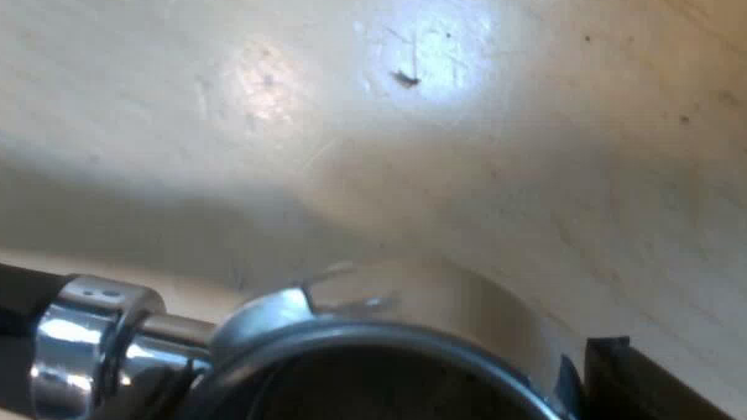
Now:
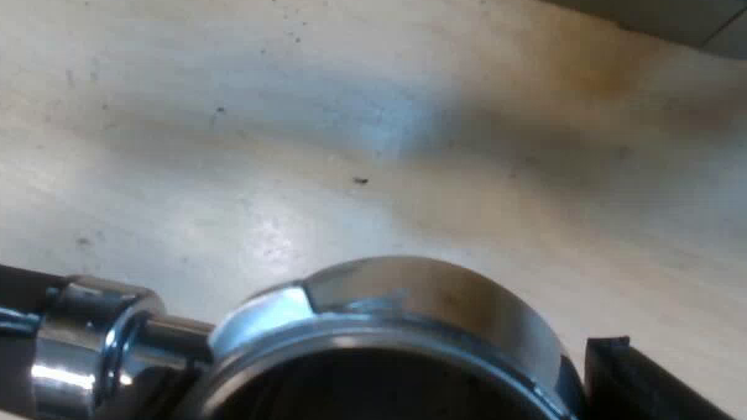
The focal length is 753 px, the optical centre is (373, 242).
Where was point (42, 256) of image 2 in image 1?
out of view
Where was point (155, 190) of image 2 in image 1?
[47, 29]
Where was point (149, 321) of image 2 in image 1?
on the gripper
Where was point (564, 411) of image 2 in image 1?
on the gripper
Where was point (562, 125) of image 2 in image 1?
out of view
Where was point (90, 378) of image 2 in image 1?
moved
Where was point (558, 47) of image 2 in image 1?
out of view
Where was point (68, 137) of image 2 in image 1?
out of view
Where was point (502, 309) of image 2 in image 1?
on the gripper
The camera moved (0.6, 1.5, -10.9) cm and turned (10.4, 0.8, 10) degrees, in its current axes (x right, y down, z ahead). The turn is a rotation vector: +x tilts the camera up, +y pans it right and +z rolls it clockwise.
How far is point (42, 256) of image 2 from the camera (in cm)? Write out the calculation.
In image 1: out of view, so can't triangulate
Depth ≈ 27.3 cm
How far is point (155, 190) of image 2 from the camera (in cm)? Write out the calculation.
In image 1: (47, 29)
Lens distortion: small
Corrected for the turn = (47, 29) rotated by (-10.4, -0.8, -10) degrees = (24, 228)
Disparity in x = 24 - 155 = -131 px
Pixels from centre = 24 - 373 = -349 px
Depth = (focal length × move right - pixels from centre × move ahead) / disparity = (753 × 0.6 - (-349) × (-10.9)) / (-131) = (451.8 - 3804.1) / (-131) = -3352.3 / (-131) = 25.6 cm
